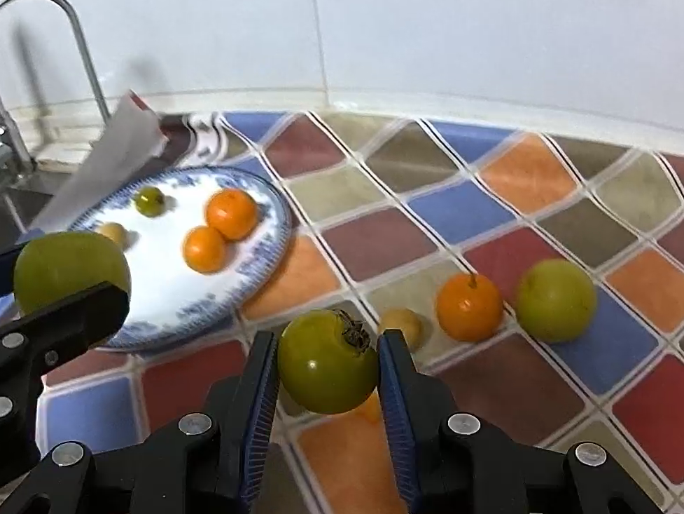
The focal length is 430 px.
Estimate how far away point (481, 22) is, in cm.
32.7
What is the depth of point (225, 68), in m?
0.444
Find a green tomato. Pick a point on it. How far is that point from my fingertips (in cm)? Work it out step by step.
Where the fingertips would meet: pixel (330, 345), depth ≈ 12.9 cm
Green tomato: pixel (327, 361), depth ≈ 10.2 cm
Forward = object depth − fingertip depth = 10.2 − 12.9 = -2.7 cm
Right of the fingertips ≈ -0.1 cm
Down from the fingertips ≈ -0.3 cm
Distance = √(forward² + right² + down²) = √((-2.7)² + (-0.1)² + (-0.3)²) = 2.7 cm
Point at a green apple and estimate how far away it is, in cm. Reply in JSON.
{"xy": [556, 301], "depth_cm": 21.0}
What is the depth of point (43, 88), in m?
0.568
